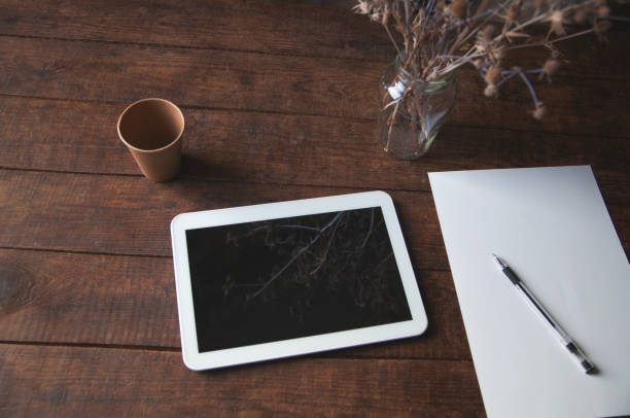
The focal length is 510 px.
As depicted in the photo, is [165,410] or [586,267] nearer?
[165,410]

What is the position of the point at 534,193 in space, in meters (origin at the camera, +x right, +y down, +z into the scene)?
(0.37, -0.03, 0.85)

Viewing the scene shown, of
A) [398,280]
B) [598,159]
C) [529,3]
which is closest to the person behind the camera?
[529,3]

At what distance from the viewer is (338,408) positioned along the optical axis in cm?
68

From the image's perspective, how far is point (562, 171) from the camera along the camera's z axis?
0.87 meters

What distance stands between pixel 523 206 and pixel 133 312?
63 centimetres

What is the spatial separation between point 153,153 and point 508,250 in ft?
1.82

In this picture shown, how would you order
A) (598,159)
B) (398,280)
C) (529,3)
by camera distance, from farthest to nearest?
(598,159) > (398,280) > (529,3)

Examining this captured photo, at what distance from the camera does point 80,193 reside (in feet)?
2.60

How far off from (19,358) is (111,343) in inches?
4.7

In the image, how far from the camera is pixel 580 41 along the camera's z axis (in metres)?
1.02

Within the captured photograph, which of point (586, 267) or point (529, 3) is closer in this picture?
point (529, 3)

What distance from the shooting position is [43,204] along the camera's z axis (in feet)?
2.55

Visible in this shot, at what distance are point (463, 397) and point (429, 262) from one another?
20cm

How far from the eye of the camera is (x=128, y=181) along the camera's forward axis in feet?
2.65

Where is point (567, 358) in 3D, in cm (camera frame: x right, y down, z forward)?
(36, 21, 72)

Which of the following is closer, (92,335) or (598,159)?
(92,335)

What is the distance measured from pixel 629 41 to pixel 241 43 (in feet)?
2.58

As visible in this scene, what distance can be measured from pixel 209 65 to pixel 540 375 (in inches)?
29.2

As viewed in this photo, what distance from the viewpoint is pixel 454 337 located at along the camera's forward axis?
28.8 inches

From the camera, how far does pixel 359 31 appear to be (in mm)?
993

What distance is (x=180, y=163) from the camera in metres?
0.82

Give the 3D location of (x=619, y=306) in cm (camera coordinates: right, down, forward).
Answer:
(46, 15, 76)
